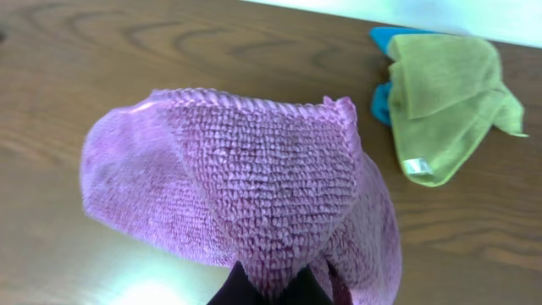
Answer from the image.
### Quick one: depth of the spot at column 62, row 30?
The spot at column 62, row 30 sits about 48.6 cm away.

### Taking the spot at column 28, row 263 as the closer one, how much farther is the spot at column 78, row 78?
That's about 6.7 cm.

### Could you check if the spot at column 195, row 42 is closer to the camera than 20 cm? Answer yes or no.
no

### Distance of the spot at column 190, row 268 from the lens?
Looks like 38.6 cm.

